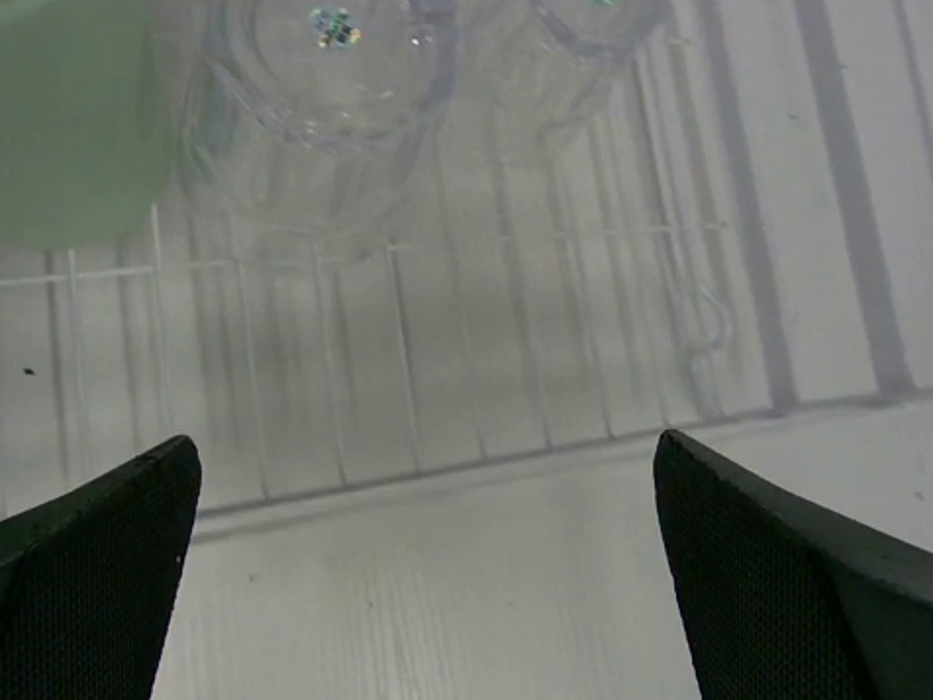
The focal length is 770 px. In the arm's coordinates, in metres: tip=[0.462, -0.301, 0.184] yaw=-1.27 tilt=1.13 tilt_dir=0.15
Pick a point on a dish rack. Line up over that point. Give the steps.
Dish rack: at (734, 253)
Going straight down, the gripper lands at: (295, 493)
Offset right in the image ~ 0.208 m
Offset up in the image ~ 0.119 m
Image right, in the arm's axes = (cos(yaw), sin(yaw)) = (cos(-1.27), sin(-1.27)) = (0.296, -0.955)
Image up, in the arm's axes = (-sin(yaw), cos(yaw)) = (0.955, 0.296)
Move = offset right * image right + offset up * image up = 0.208 * (0.296, -0.955) + 0.119 * (0.955, 0.296) = (0.175, -0.163) m
New position = tip + move = (0.462, -0.301) + (0.175, -0.163) = (0.637, -0.464) m
Length of the move = sqrt(0.175**2 + (-0.163)**2) = 0.239 m
Lined up to begin with (within 0.02 m)? 0.239 >= 0.02, so no
